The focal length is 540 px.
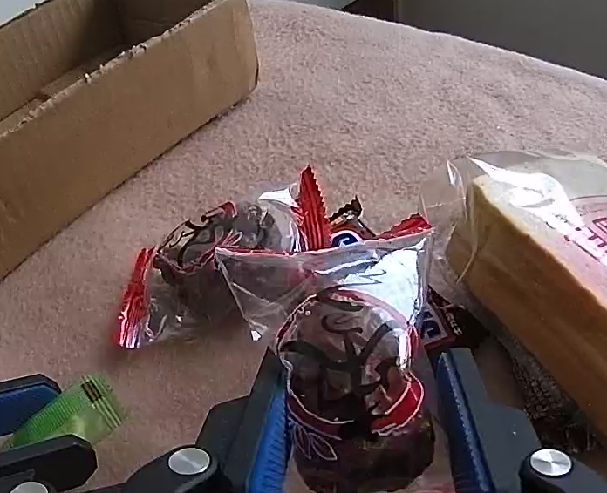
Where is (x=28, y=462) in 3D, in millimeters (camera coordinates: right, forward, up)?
(-76, 124, -59)

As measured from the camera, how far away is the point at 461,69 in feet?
0.961

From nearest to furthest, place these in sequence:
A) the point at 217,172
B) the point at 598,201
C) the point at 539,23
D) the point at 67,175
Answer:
the point at 598,201 → the point at 67,175 → the point at 217,172 → the point at 539,23

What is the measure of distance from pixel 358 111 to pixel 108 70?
0.422 feet

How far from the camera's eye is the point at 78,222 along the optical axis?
9.64 inches

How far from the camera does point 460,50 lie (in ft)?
1.009

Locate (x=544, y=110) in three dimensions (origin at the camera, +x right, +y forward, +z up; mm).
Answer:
(127, 257, 72)

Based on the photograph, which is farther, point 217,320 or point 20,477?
point 217,320

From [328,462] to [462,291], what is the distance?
0.093 m

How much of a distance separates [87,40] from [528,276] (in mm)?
354

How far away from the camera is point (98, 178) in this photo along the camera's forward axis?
0.801ft

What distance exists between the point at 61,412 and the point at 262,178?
141 millimetres

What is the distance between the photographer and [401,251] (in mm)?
127

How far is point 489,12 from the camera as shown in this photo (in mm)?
721

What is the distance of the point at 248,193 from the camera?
0.243 metres

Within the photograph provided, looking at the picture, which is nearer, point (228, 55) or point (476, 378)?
point (476, 378)

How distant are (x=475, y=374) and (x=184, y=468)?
6.0 cm

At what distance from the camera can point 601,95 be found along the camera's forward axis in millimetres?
260

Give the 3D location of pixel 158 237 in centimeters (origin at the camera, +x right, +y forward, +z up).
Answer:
(-6.4, 23.1, 0.4)

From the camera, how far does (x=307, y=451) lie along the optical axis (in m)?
0.107

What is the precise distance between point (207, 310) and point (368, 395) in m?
0.100

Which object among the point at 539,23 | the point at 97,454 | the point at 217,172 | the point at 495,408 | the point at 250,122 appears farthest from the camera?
the point at 539,23

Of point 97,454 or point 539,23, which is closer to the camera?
point 97,454
